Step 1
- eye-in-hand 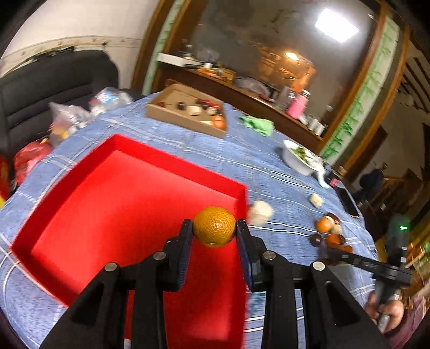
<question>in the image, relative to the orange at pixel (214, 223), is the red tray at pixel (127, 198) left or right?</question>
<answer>left</answer>
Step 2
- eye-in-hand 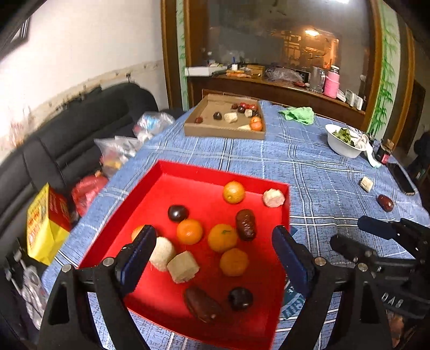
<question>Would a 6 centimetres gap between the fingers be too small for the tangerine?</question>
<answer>no</answer>
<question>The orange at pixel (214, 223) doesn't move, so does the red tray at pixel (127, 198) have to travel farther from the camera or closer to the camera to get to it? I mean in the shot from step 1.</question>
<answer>closer</answer>
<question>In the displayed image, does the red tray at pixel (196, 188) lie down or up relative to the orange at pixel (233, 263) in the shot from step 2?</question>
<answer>up</answer>
